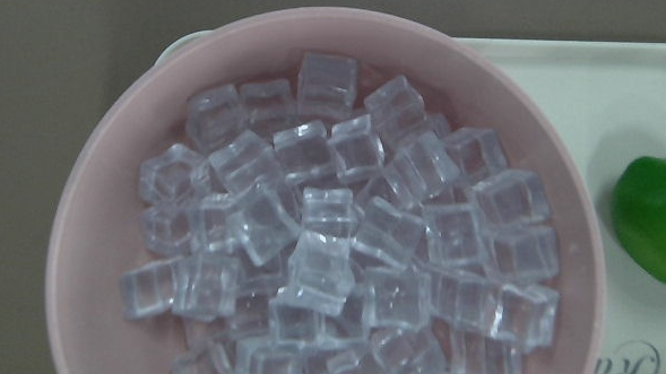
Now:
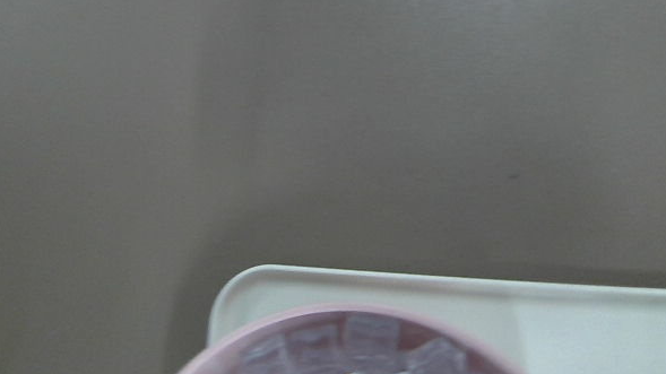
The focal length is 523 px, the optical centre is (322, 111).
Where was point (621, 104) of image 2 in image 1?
out of view
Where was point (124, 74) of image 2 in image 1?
out of view
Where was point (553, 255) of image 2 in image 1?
[501, 23]
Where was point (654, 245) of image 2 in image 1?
[597, 11]
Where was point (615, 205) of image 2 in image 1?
out of view
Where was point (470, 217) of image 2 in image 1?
out of view
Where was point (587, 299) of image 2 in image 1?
[532, 63]
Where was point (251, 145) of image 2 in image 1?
out of view
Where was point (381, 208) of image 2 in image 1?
out of view
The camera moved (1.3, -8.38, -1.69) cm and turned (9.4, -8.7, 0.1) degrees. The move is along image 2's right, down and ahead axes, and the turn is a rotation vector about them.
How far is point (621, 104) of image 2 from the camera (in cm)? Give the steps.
Match in image 1: out of view, so can't triangulate
Estimated depth ≈ 30.3 cm
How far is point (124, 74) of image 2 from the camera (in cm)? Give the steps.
Match in image 1: out of view, so can't triangulate
Estimated depth ≈ 36.0 cm
